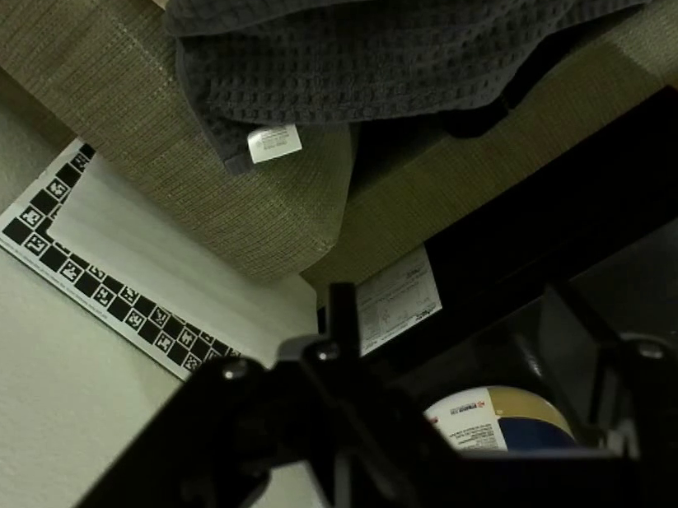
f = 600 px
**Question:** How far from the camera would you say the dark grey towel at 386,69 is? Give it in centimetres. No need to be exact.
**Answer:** about 47 cm

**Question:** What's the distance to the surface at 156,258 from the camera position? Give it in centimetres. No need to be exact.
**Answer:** about 59 cm

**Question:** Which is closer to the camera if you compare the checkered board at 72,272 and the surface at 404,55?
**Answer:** the surface at 404,55

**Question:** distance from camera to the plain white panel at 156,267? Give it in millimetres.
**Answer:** about 580 mm

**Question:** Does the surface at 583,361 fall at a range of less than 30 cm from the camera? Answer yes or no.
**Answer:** yes

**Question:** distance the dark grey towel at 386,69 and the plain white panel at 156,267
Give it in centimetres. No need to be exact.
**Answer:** about 29 cm

